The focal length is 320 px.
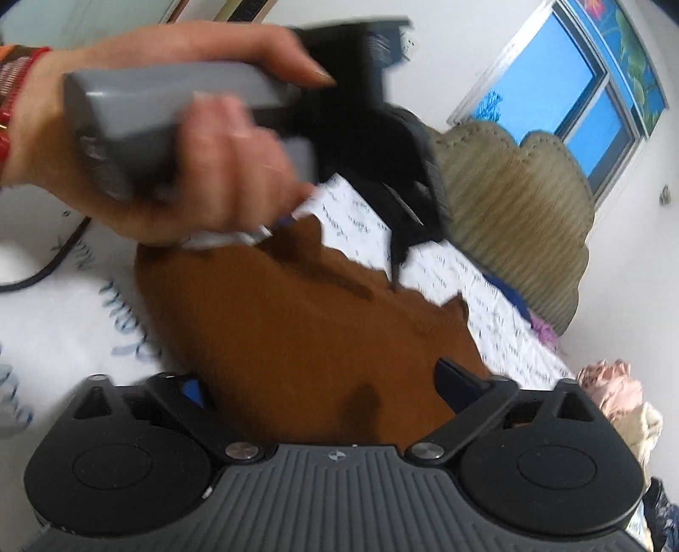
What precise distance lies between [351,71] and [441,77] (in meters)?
1.19

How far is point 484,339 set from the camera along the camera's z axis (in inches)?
16.74

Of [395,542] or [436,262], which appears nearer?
[395,542]

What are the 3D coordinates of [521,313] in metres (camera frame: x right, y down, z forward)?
(0.692, 0.105, 1.027)

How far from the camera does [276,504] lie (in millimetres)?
42

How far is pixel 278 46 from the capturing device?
3.69 inches

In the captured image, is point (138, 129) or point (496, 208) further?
point (496, 208)

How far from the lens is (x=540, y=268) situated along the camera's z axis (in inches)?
59.51

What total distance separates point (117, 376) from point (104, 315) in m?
0.03

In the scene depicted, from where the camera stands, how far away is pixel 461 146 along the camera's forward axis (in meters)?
1.10

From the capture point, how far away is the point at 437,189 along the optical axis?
15.9 cm

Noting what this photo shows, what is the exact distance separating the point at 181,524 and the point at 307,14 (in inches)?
49.17

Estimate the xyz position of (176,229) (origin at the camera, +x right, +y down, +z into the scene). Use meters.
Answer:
(-0.058, -0.020, 0.105)

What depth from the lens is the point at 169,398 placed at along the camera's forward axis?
0.07 meters

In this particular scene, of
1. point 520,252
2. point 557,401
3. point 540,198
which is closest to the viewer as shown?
point 557,401

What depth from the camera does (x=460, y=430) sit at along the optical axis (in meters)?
0.06

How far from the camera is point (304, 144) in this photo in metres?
0.14

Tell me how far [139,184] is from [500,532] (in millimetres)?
120

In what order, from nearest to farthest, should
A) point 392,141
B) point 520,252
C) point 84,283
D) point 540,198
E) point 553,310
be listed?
point 84,283, point 392,141, point 540,198, point 520,252, point 553,310

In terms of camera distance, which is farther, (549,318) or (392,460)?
(549,318)

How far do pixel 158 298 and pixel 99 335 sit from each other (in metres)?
0.03

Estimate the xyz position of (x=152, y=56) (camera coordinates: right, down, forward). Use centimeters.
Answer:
(-6.5, -8.2, 7.6)

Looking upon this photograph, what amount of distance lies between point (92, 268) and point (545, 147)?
1594 millimetres
